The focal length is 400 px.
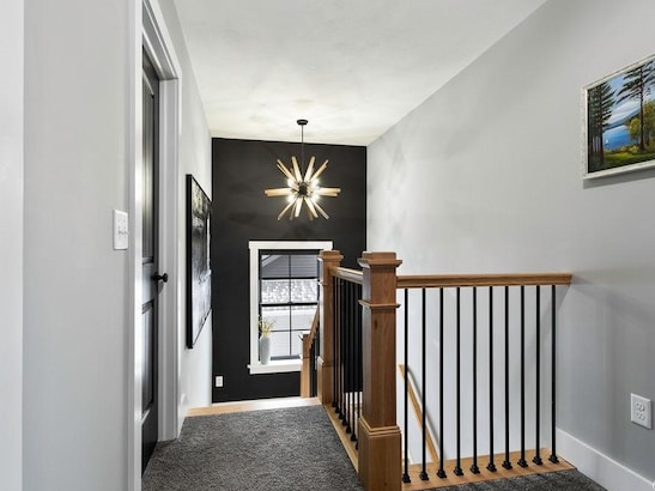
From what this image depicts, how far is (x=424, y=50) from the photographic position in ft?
9.75

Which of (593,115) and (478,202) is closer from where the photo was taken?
(593,115)

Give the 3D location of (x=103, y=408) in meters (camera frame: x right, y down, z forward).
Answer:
(-0.65, 0.47, 1.15)

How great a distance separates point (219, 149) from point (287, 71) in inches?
90.8

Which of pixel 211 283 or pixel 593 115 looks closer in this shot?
pixel 593 115

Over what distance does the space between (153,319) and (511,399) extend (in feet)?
7.40

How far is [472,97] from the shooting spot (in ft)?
10.4

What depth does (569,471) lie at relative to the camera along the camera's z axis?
205cm

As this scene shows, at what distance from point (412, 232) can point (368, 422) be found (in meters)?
2.71

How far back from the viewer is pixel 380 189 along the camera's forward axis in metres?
5.24

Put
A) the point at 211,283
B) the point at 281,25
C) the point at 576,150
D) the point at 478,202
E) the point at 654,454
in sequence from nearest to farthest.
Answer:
the point at 654,454 < the point at 576,150 < the point at 281,25 < the point at 478,202 < the point at 211,283

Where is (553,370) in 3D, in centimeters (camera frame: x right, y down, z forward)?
(124, 69, 224)

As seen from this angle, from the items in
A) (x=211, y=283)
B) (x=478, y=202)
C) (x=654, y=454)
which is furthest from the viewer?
(x=211, y=283)

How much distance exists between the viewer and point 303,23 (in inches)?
102

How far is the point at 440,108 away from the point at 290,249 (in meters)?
2.76

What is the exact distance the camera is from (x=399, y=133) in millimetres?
4570

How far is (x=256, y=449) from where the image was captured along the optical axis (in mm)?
2099

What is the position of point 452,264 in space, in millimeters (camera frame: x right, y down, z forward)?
(1063, 159, 3478)

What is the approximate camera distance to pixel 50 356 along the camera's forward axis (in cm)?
82

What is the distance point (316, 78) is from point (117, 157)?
2515mm

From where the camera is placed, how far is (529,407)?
8.13ft

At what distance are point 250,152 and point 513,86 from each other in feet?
11.6

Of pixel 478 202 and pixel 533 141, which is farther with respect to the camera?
pixel 478 202
